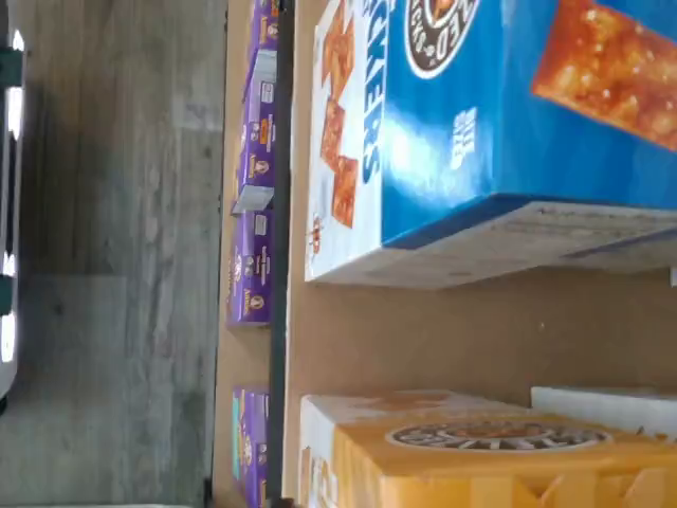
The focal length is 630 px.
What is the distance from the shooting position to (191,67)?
1.075 m

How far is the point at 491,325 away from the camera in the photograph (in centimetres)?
35.7

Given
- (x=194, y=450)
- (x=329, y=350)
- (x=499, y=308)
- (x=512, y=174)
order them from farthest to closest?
(x=194, y=450), (x=499, y=308), (x=329, y=350), (x=512, y=174)

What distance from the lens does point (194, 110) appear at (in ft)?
3.497

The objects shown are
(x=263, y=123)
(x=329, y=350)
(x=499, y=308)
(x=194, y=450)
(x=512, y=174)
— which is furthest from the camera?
(x=194, y=450)

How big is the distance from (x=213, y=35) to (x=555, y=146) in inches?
41.76

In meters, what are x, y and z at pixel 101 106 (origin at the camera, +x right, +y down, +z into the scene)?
(-0.395, -0.255, 1.030)

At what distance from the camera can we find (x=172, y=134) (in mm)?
1052

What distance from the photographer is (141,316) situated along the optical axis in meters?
1.003

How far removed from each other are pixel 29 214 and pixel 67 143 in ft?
0.412

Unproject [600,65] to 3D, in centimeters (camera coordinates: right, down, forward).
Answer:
(5.3, -4.2, 13.5)

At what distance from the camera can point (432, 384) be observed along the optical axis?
0.345 metres

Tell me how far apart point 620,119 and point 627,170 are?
11 millimetres

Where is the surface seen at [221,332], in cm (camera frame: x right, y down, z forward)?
(-19.1, 10.2, 96.9)

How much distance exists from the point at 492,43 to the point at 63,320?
3.155ft

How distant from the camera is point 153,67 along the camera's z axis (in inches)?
41.68

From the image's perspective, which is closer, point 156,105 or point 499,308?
point 499,308

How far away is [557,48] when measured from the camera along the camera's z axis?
0.135 metres

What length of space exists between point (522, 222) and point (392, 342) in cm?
19.0

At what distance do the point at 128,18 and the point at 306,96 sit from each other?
0.847 m

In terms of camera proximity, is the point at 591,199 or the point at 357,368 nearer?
the point at 591,199

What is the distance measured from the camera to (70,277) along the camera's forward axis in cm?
98.4

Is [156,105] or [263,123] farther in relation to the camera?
[156,105]
